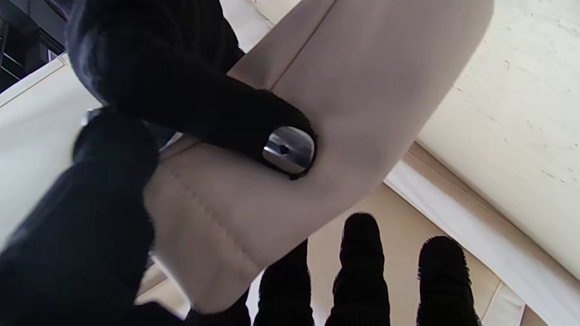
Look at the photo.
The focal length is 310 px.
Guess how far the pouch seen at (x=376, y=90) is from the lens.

11.5 cm.

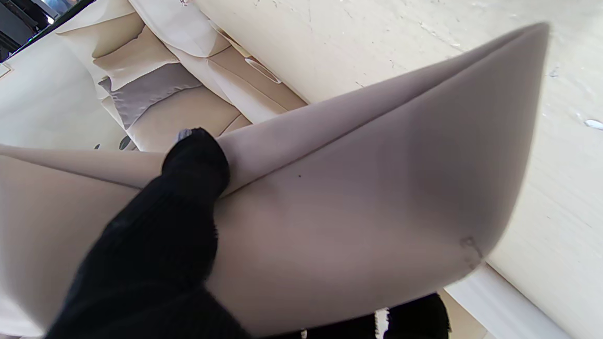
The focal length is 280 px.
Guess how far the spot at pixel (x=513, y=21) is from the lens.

16.2 cm.

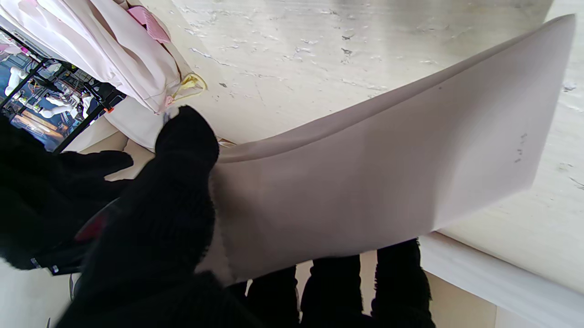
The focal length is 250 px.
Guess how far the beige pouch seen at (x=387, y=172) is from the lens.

10.1 cm.

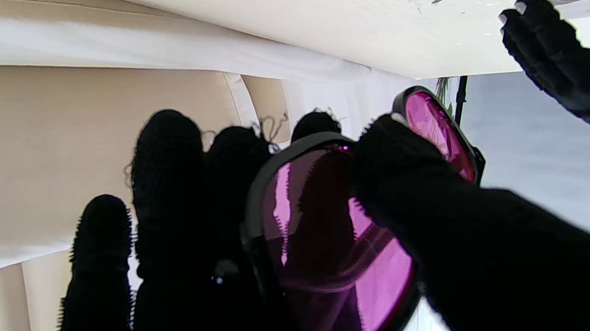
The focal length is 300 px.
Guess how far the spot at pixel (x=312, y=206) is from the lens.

9.3 cm.

